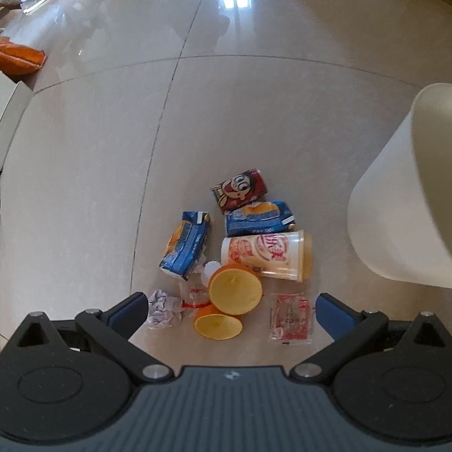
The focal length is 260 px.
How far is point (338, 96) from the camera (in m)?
0.45
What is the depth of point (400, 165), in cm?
20.1
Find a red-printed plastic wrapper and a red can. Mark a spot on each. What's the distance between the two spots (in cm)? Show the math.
Red-printed plastic wrapper: pixel (291, 313), depth: about 40.6 cm
Red can: pixel (241, 190), depth: about 40.6 cm
Difference across the image: about 21.3 cm
Depth difference = 40.6 - 40.6 = 0.0 cm
Total distance = sqrt(difference across the image^2 + depth difference^2) = sqrt(21.3^2 + 0.0^2) = 21.3 cm
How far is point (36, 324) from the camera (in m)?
0.07
